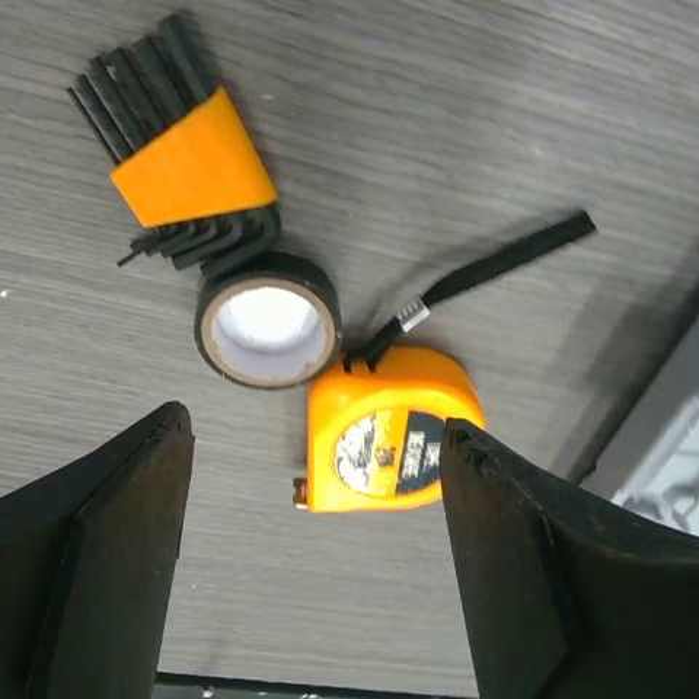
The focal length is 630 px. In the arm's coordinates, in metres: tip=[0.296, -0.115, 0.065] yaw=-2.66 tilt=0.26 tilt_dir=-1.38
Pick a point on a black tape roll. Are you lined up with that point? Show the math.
Black tape roll: pixel (268, 326)
Going straight down, the gripper lands at: (303, 330)
Error right in the image ≈ -0.011 m
Error up in the image ≈ 0.001 m
Image right, in the arm's axes = (cos(yaw), sin(yaw)) = (cos(-2.66), sin(-2.66)) = (-0.886, -0.463)
Image up, in the arm's axes = (-sin(yaw), cos(yaw)) = (0.463, -0.886)
Move = error right · image right + error up · image up = -0.011 · (-0.886, -0.463) + 0.001 · (0.463, -0.886) = (0.010, 0.004) m
Target = tip + move = (0.296, -0.115) + (0.010, 0.004) = (0.306, -0.111) m
Length of the move = √(0.010² + 0.004²) = 0.011 m
Lined up (within 0.02 m)? 0.011 < 0.02, so yes
